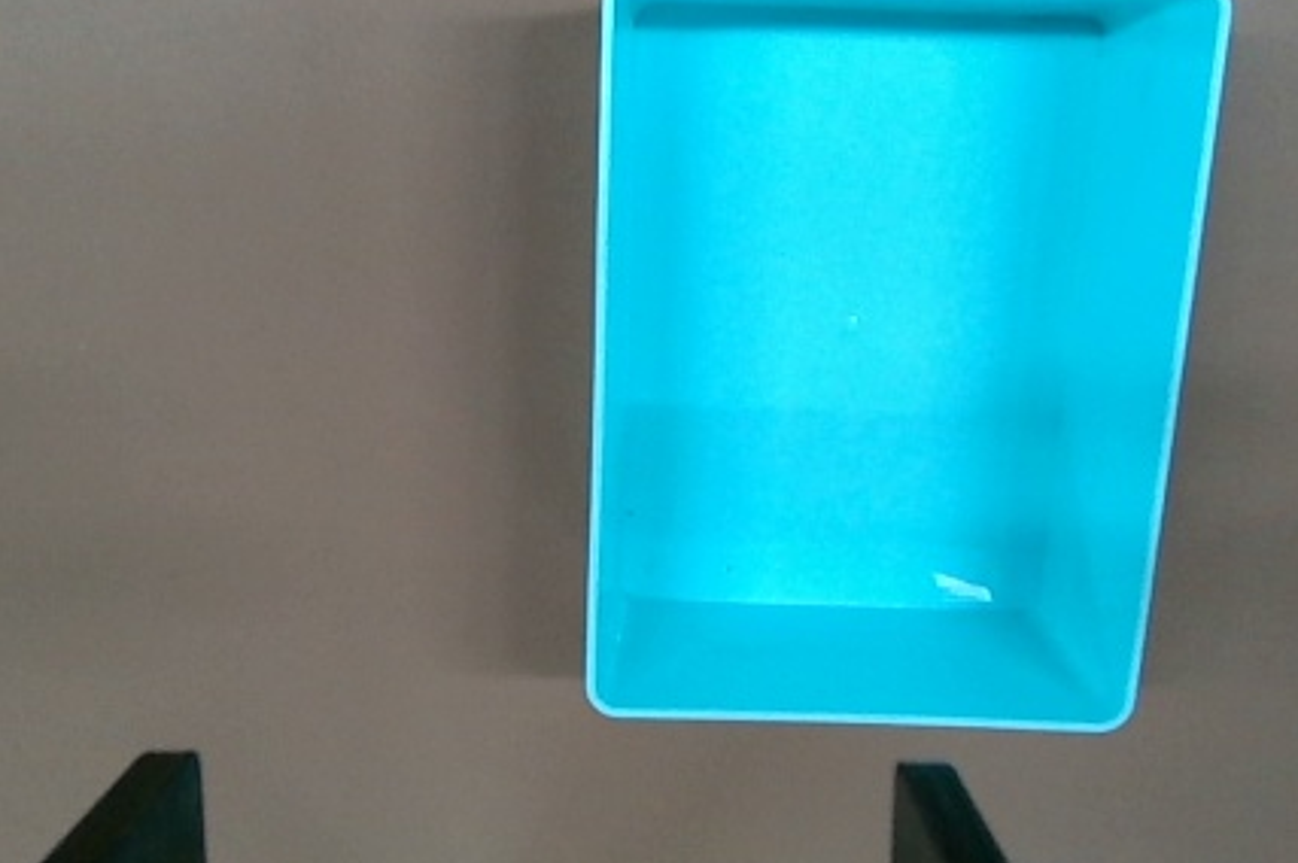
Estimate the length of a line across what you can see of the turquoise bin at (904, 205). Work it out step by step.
Physical span ≈ 26.9 cm
Edge pixels: (596, 333), (1185, 352)
Apparent span = √((1185 − 596)² + (352 − 333)²) = 589 px
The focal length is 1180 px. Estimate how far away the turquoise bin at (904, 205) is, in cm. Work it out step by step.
Distance from the camera = focal length × physical span ÷ apparent span = 1180 × 26.9 ÷ 589 = 53.9 cm
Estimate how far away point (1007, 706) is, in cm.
52.8
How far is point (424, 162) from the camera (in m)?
0.575
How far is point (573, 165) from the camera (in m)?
0.575
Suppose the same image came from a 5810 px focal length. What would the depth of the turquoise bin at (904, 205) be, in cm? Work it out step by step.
Distance from the camera = focal length × physical span ÷ apparent span = 5810 × 26.9 ÷ 589 = 265.3 cm
